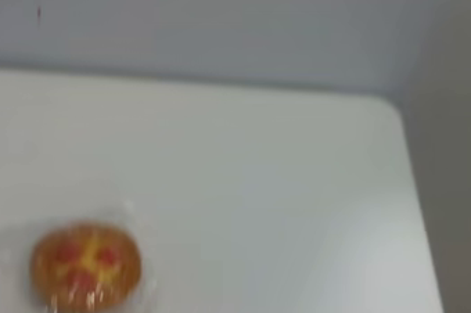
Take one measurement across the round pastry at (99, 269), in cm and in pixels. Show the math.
Actual size ≈ 7.0 cm
Opposite edges: (31, 269), (140, 269)
Size in the image = 140 - 31 = 109 px
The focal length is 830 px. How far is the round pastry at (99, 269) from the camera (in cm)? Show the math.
Depth = focal length × actual size / size in the image = 830 × 7.0 / 109 = 53.3 cm
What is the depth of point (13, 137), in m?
0.66
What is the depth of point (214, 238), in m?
0.64
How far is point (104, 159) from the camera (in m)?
0.67
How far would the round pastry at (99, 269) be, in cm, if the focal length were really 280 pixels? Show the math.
Depth = focal length × actual size / size in the image = 280 × 7.0 / 109 = 18.0 cm
